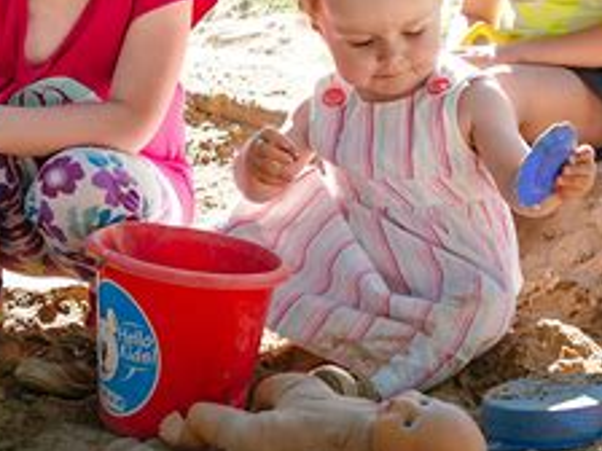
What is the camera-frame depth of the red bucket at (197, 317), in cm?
260.5
